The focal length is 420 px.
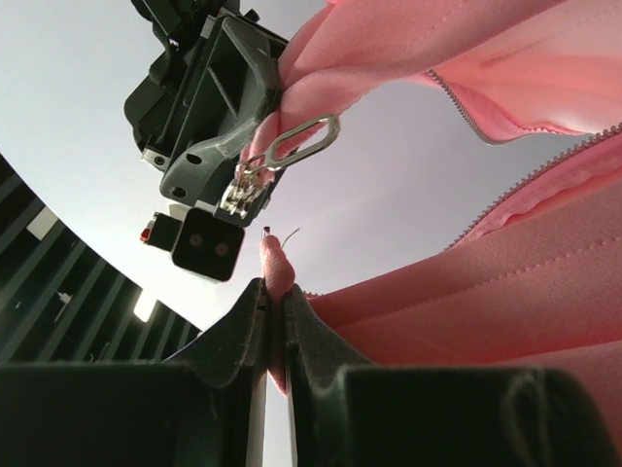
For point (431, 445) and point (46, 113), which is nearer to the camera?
point (431, 445)

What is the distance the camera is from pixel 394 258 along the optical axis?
36.48 inches

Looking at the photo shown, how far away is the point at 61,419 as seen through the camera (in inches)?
1.17

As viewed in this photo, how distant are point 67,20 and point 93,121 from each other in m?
0.170

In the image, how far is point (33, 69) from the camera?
0.694m

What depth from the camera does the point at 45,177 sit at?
2.743 ft

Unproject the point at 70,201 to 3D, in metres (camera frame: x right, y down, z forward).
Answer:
(-0.520, -0.068, 0.871)

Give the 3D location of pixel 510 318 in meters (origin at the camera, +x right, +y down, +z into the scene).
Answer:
(0.069, 0.030, 0.150)

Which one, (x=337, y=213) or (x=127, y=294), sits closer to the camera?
(x=337, y=213)

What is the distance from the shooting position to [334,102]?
5.59 inches

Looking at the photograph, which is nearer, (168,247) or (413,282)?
(413,282)

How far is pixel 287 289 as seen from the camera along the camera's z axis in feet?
0.423

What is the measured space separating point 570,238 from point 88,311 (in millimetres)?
4058

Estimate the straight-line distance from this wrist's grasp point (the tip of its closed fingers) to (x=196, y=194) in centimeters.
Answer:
10.9

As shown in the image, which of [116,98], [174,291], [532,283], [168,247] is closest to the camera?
[532,283]

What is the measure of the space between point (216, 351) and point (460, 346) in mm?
101

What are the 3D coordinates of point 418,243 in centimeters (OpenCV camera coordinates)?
(22.3, 2.2, 89.8)

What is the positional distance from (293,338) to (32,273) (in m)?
3.893

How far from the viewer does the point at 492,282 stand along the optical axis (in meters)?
0.155

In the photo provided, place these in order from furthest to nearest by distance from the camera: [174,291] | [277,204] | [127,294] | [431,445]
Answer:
[127,294] > [174,291] > [277,204] > [431,445]

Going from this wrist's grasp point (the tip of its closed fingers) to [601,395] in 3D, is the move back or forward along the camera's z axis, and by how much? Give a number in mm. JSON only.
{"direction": "back", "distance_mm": 24}

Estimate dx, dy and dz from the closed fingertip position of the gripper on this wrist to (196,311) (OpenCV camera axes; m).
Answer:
(-0.307, 0.199, 1.005)

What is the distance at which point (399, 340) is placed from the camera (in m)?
0.156

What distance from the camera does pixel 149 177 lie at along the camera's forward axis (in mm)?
819

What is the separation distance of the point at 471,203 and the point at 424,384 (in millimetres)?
850

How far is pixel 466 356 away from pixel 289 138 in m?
0.098

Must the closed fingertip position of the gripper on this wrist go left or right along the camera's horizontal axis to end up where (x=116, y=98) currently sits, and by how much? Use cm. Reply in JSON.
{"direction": "left", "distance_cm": 33.2}
